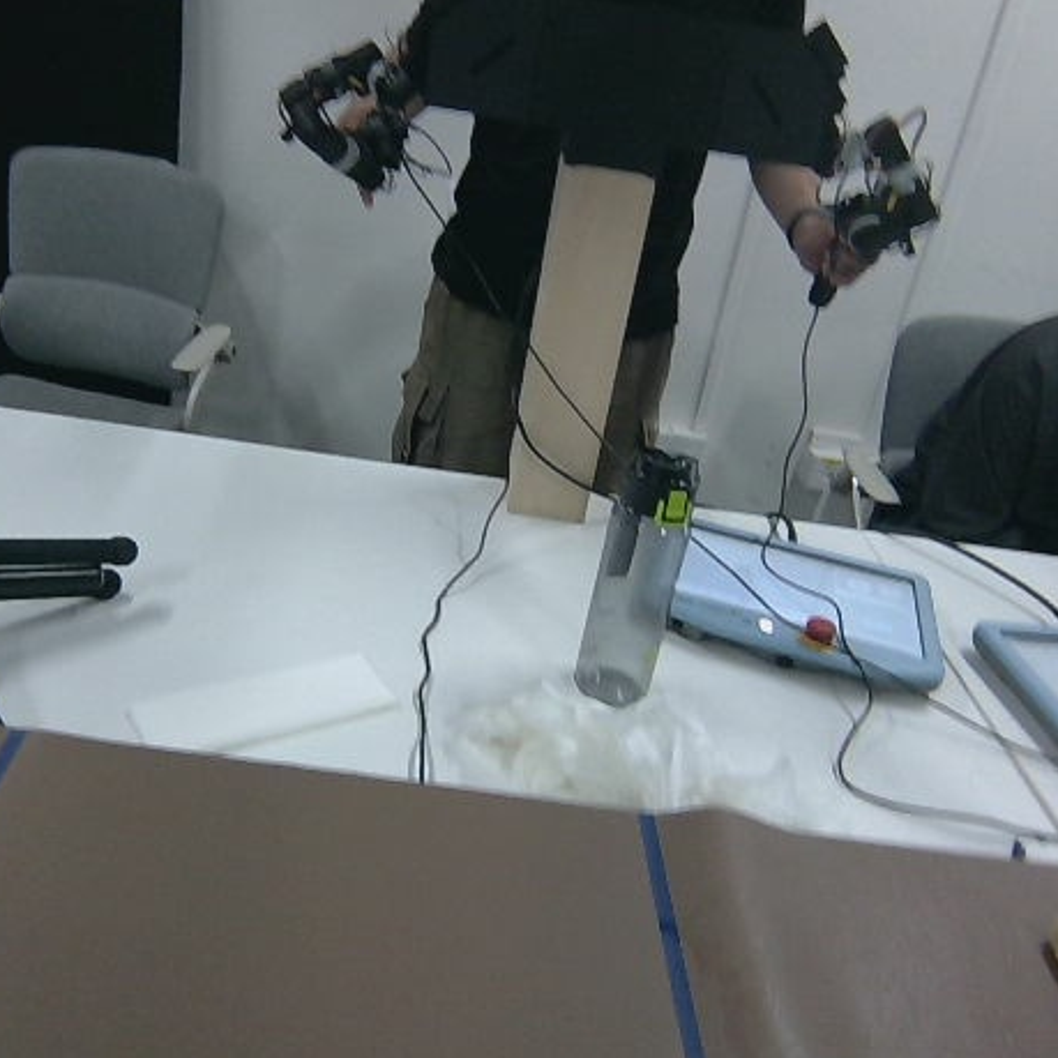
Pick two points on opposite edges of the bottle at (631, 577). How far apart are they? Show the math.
Real size: about 6.3 cm
Edges: (599, 569), (673, 587)
Apparent size = sqrt((673 - 599)^2 + (587 - 569)^2) = 76 px
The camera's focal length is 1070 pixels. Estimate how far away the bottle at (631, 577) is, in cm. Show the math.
Distance from the camera = focal length * real size / apparent size = 1070 * 6.3 / 76 = 88.7 cm
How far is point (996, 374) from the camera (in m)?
1.671
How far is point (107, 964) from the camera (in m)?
0.533
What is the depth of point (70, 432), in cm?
129.0
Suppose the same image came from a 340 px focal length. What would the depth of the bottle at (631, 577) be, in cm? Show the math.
Distance from the camera = focal length * real size / apparent size = 340 * 6.3 / 76 = 28.2 cm
